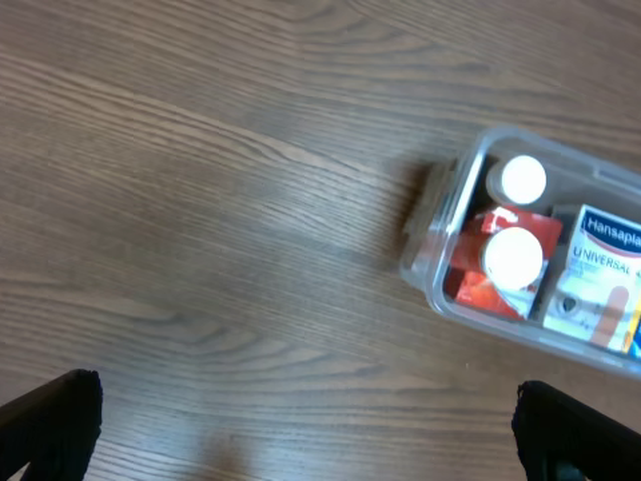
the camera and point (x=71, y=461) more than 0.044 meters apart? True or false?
true
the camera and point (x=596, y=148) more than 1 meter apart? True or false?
false
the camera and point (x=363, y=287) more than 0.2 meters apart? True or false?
true
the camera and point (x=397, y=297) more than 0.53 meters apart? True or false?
false
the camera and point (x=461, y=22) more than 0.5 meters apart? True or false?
false
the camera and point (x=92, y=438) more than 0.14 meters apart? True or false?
false
